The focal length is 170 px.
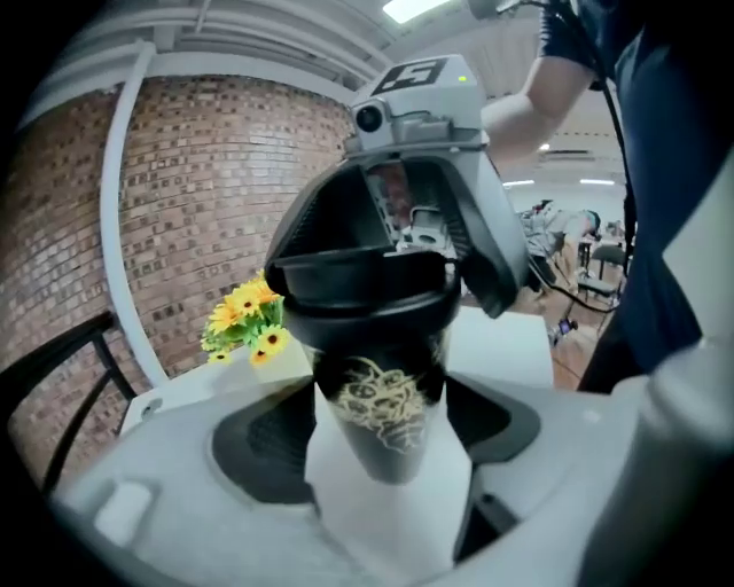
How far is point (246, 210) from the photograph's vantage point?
79.4cm

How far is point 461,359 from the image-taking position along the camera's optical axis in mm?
247

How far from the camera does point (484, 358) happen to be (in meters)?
0.236

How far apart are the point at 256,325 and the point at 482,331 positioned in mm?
395

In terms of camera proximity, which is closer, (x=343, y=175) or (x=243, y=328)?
(x=343, y=175)

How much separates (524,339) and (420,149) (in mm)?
342

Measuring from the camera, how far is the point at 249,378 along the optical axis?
261mm

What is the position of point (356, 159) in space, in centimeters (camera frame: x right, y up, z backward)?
(-1.2, 10.2, -11.5)

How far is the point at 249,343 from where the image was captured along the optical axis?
0.706 ft

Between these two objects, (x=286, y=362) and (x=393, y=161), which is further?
(x=286, y=362)

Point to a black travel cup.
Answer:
(377, 401)

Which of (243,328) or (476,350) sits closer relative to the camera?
(243,328)

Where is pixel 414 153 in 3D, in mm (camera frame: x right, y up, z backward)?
(29, 95, -98)

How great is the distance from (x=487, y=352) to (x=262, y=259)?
109.7cm

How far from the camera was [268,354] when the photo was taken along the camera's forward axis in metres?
0.192

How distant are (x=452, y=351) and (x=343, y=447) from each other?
218 millimetres

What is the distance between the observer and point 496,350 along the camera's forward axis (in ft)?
0.809

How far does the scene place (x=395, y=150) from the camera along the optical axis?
4.11 inches
